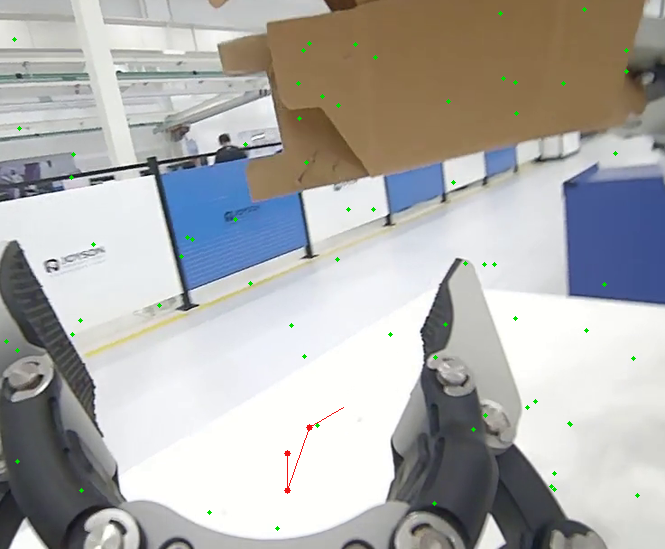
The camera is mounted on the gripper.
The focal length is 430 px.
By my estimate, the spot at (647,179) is 943 millimeters from the camera.
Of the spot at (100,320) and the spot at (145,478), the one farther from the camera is the spot at (100,320).
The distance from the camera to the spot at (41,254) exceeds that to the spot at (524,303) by 1560 millimeters.
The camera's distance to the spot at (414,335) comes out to 681 millimeters.
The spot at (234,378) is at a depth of 1959 millimeters.
